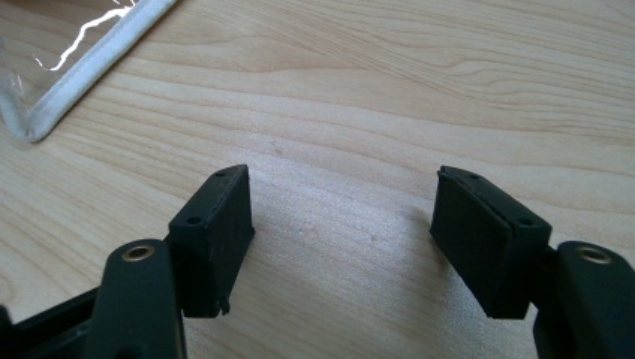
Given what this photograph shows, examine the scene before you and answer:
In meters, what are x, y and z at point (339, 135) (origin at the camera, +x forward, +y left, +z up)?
(0.126, -0.009, 0.017)

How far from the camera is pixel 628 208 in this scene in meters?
0.112

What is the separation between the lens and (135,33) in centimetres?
14.7

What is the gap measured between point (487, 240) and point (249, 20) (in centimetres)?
14.5

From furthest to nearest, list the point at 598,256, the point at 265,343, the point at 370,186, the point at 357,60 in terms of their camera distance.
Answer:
the point at 357,60 → the point at 370,186 → the point at 265,343 → the point at 598,256

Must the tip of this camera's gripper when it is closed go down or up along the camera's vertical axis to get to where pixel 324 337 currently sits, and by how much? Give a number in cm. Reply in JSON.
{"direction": "down", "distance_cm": 3.8}

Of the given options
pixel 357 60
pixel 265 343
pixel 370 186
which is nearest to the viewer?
pixel 265 343

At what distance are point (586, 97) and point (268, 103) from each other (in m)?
0.134

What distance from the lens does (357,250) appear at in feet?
0.343

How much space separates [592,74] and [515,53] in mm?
33

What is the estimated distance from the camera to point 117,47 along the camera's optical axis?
0.142 meters

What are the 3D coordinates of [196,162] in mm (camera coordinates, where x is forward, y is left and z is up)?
(120, 44, 6)

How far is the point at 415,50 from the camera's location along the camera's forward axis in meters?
0.149

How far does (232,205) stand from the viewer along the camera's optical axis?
0.253 feet

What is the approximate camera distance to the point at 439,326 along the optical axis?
0.308 ft

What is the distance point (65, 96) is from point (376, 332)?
0.477 ft

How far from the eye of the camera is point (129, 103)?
13.3cm

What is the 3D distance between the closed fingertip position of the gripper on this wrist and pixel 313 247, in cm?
2.0

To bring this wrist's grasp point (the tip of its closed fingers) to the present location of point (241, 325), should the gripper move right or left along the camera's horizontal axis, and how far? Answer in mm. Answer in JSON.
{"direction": "left", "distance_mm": 30}

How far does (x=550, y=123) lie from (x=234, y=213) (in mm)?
129

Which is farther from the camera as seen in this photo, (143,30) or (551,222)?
(143,30)

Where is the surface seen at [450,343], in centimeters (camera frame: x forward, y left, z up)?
(9.2, -3.8, -4.7)

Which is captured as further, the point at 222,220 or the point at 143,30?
the point at 143,30

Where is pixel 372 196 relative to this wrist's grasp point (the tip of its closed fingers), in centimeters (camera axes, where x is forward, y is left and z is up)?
(0.1, -1.0, 0.0)

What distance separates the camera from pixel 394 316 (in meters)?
0.095

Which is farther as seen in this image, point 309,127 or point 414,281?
point 309,127
